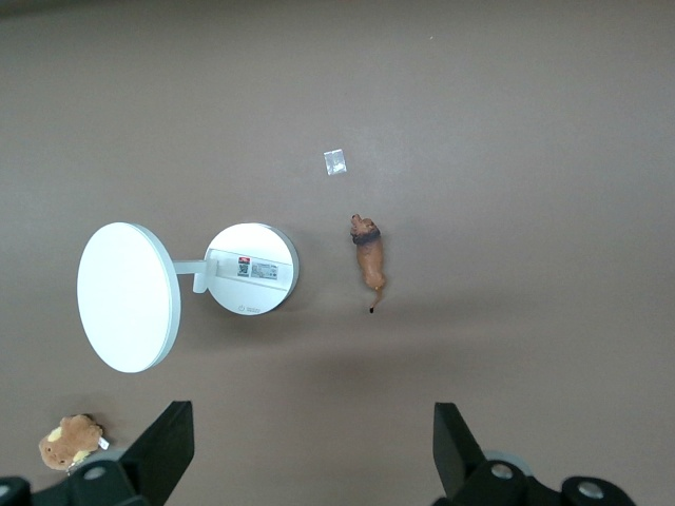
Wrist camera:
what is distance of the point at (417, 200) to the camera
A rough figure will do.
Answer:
~21 inches
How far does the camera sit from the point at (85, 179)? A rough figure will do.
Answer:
~22 inches
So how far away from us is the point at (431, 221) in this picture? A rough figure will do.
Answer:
~21 inches
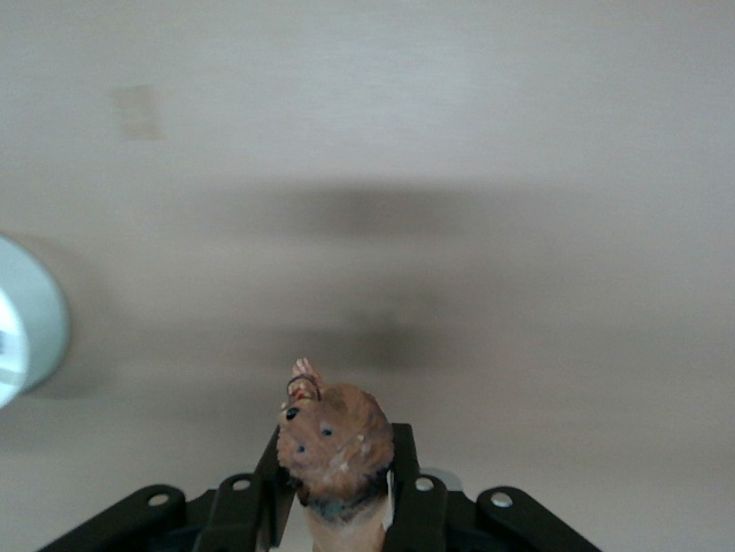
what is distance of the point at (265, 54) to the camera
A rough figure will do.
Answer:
~10 inches
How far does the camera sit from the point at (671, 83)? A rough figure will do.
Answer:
~10 inches
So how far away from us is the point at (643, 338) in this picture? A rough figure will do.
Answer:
~11 inches
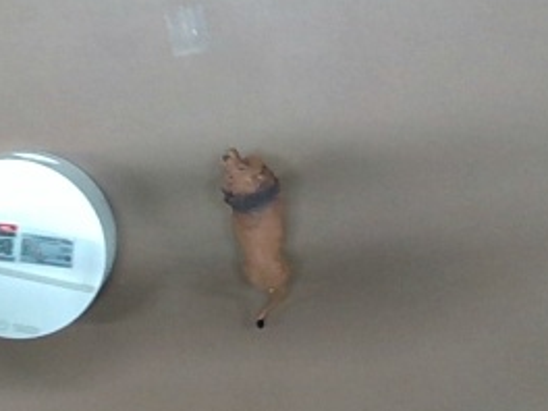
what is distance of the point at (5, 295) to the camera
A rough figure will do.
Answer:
~20 inches
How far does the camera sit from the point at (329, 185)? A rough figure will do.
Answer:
~21 inches
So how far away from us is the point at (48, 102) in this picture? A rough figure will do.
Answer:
~20 inches
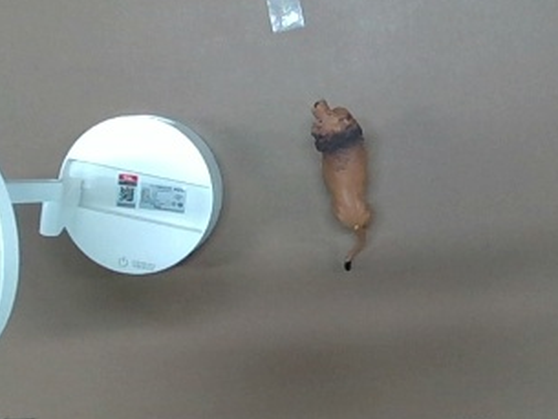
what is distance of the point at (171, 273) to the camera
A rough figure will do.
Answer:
~22 inches
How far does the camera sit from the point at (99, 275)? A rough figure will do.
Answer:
~22 inches
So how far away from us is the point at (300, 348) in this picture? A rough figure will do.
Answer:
~22 inches
